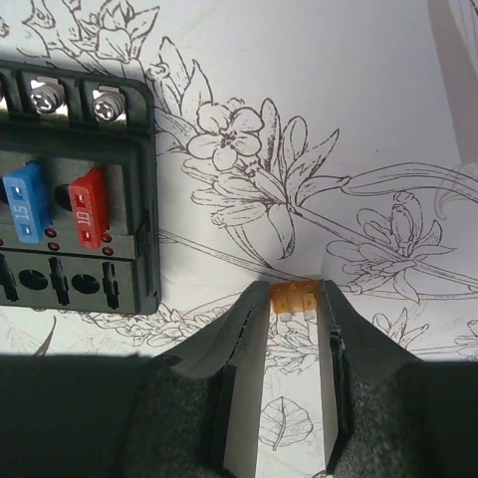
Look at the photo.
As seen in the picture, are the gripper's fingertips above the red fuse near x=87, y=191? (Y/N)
N.

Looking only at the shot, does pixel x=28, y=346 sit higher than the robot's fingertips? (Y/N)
N.

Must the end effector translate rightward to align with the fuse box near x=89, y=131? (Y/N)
N.

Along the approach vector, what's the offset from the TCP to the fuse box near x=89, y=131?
0.7cm.

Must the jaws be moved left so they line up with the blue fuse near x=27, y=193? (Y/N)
Y.

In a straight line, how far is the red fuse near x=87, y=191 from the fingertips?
7.8cm.

